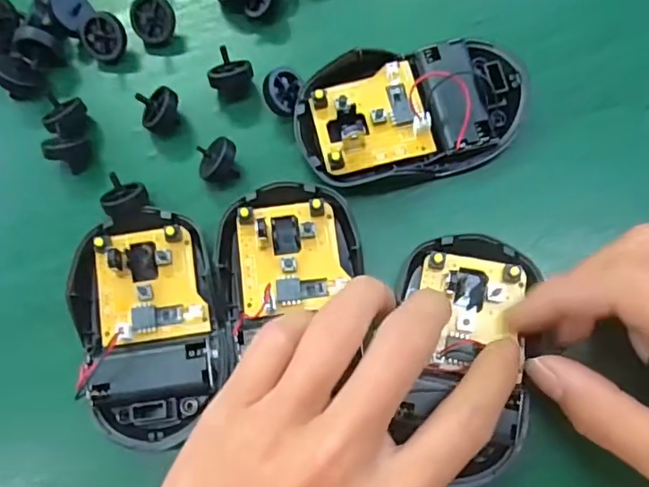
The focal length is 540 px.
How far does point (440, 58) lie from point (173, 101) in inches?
4.56

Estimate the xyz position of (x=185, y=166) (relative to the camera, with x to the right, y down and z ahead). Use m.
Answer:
(-0.063, -0.033, 0.250)

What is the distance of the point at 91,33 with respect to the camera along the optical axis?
260mm

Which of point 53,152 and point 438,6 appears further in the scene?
point 438,6

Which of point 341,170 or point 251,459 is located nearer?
point 251,459

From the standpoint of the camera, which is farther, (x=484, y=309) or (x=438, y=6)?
(x=438, y=6)

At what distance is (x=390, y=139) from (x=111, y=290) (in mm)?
135

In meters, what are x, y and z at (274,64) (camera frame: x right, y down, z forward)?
(-0.024, -0.083, 0.269)

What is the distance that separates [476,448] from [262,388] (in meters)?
0.071

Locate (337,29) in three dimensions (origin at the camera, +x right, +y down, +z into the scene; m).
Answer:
(0.006, -0.100, 0.276)

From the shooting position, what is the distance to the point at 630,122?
0.251 m

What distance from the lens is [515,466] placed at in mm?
216

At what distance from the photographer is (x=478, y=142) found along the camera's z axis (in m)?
0.235

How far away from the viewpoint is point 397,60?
0.252 metres

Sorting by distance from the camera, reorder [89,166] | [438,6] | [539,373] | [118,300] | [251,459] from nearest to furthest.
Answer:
1. [251,459]
2. [539,373]
3. [118,300]
4. [89,166]
5. [438,6]

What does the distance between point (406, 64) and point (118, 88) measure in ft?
0.441

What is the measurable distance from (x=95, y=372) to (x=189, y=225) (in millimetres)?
71

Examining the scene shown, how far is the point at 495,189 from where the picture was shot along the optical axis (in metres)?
0.242

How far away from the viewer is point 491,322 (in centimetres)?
21.5

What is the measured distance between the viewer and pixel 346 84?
0.251m

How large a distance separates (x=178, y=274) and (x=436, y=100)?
0.131 m

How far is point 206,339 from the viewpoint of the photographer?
0.702 feet

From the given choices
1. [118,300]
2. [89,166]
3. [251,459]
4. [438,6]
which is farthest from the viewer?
[438,6]
